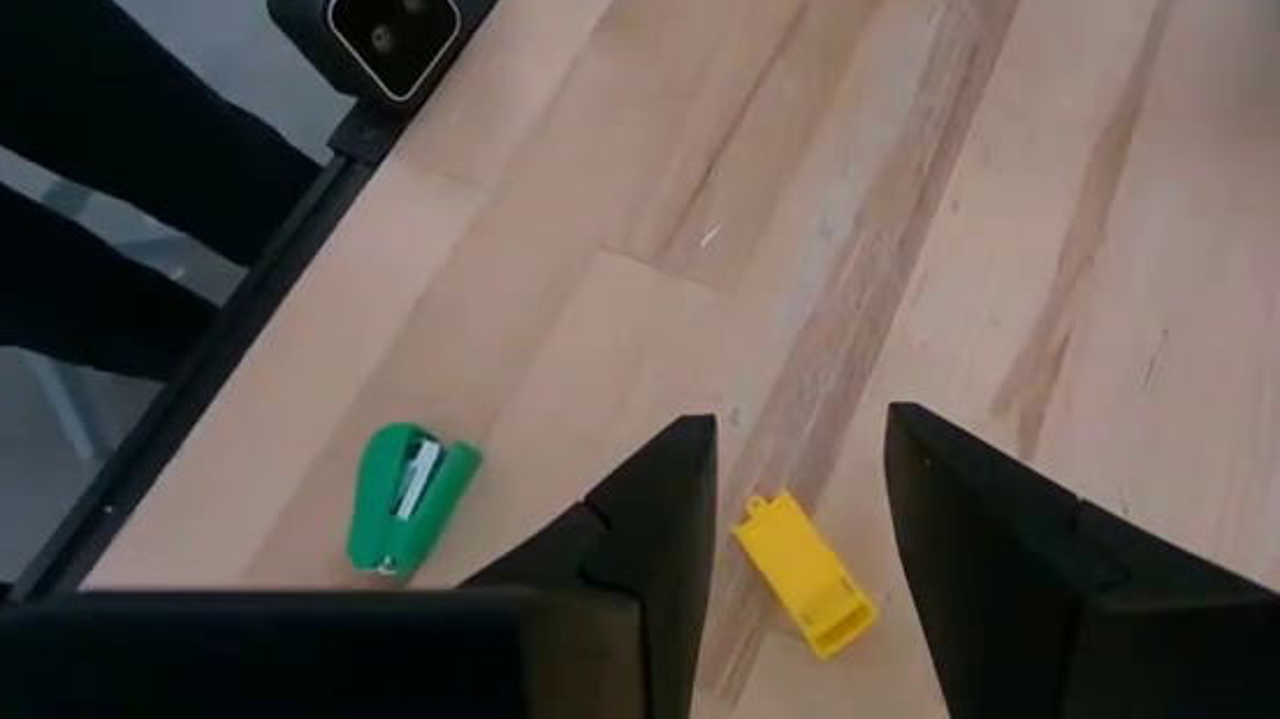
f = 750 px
Would pulling the green stapler to the right bring it closer to the centre of the photo?
Answer: yes
If I push the green stapler from its left side, will it move away from the centre or toward the centre of the photo?
Answer: toward the centre
